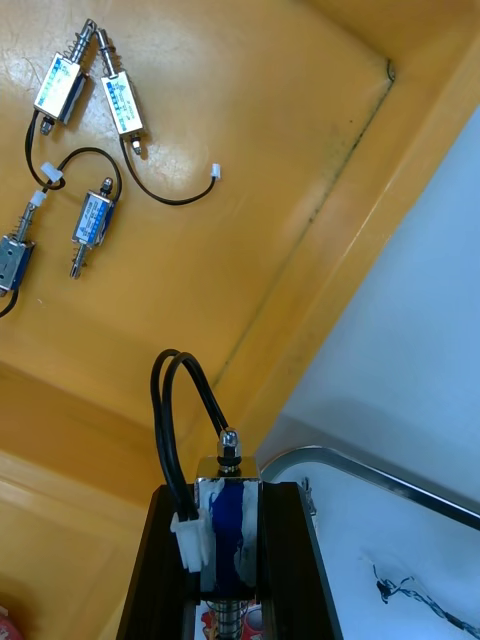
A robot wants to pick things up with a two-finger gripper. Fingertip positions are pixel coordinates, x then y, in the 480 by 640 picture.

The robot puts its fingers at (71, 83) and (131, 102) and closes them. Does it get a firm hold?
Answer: No

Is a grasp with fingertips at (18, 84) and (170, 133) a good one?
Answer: Yes

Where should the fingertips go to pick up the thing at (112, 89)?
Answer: [[49, 145], [141, 47]]

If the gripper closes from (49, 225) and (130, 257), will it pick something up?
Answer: Yes

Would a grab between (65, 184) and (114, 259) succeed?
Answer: No

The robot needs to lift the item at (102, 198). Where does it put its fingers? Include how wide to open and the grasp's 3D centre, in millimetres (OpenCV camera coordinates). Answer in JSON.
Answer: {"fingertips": [[49, 239], [150, 204]], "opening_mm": 63, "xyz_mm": [-76, -51, 227]}

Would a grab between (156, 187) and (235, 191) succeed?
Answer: No

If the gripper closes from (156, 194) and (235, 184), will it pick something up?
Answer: No

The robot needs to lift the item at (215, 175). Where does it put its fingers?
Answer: [[190, 167], [222, 200]]

